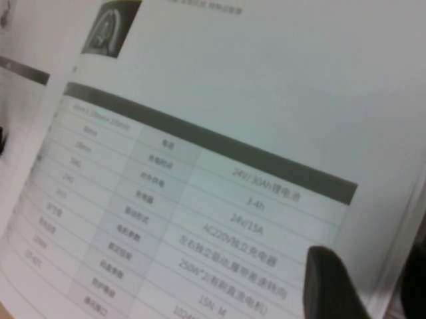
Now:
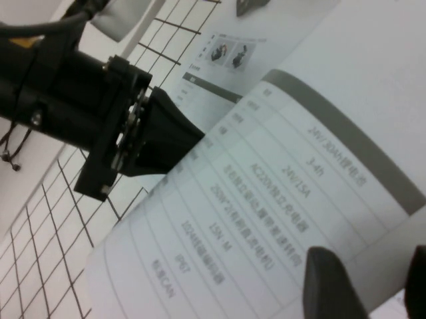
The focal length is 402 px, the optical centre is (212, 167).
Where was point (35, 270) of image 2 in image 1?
out of view
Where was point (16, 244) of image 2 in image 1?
out of view
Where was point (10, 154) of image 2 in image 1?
out of view
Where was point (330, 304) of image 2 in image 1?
on the gripper
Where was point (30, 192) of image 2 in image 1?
out of view
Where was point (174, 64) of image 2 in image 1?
out of view
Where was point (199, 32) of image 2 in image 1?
out of view
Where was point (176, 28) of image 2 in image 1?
out of view
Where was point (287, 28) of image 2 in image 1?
out of view
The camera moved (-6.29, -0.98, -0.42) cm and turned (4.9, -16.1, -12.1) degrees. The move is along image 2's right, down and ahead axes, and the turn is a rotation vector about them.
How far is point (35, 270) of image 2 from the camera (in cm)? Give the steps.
Same point in image 1: out of view, so can't triangulate
Estimated depth ≈ 51.3 cm
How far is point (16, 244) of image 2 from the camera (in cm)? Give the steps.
Same point in image 1: out of view, so can't triangulate
Estimated depth ≈ 60.2 cm
